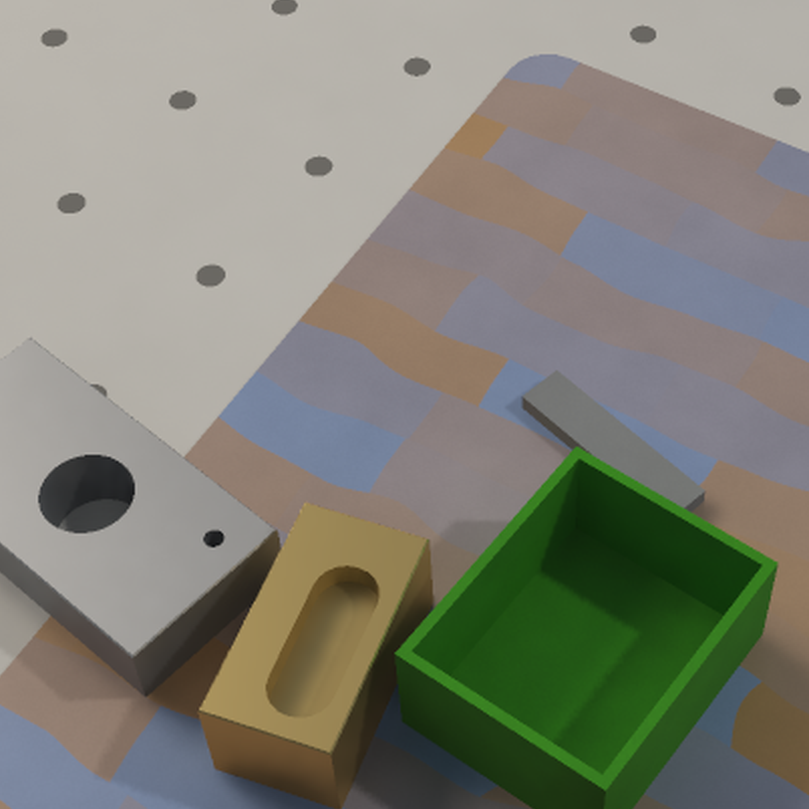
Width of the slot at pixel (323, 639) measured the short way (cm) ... 2 centimeters
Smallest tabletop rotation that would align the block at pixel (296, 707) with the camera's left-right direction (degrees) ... 68°
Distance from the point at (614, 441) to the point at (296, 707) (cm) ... 13 centimeters
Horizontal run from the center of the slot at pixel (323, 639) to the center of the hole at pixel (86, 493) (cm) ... 9 centimeters
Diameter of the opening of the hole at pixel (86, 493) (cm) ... 3 centimeters
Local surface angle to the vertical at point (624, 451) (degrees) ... 90°
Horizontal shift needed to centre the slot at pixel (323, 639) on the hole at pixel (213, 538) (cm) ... 5 centimeters
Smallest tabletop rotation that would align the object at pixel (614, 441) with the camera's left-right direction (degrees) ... 48°
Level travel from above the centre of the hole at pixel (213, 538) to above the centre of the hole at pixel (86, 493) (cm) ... 4 centimeters
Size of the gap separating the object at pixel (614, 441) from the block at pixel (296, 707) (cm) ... 6 centimeters
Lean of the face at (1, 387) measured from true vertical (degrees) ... 90°
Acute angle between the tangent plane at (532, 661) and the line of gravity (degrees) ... 90°
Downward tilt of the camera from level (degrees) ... 52°
